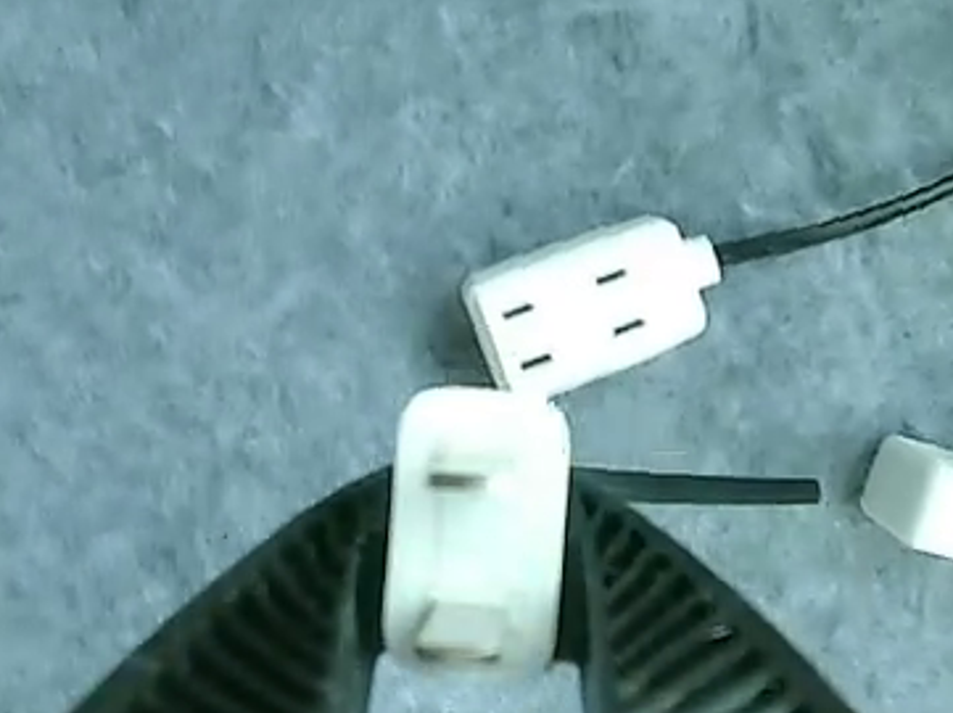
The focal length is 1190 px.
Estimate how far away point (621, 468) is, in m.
0.280
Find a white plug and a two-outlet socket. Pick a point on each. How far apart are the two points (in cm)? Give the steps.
White plug: at (468, 534), depth ≈ 11.8 cm
Two-outlet socket: at (592, 310), depth ≈ 25.5 cm
Difference in the image plane ≈ 2.6 cm
Depth difference = 25.5 - 11.8 = 13.7 cm
Straight-line distance = √(difference in the image plane² + depth difference²) = √(2.6² + 13.7²) = 13.9 cm
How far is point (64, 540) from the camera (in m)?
0.256
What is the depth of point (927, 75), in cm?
28.8
